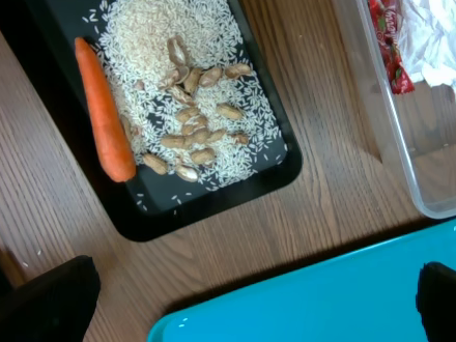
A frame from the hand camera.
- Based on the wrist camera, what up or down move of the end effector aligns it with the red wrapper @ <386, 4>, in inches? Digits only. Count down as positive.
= -2.5
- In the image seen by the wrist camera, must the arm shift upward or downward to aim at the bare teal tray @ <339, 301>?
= down
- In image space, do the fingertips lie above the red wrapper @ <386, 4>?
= no
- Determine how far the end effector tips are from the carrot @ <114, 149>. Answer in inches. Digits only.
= 10.0
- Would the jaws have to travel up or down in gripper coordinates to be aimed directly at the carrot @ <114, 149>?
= down
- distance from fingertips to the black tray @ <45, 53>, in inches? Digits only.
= 12.2
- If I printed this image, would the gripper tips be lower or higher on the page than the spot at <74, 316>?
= higher
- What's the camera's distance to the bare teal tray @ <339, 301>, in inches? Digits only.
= 15.1
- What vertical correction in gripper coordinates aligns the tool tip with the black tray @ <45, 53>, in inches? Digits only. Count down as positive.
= -0.9
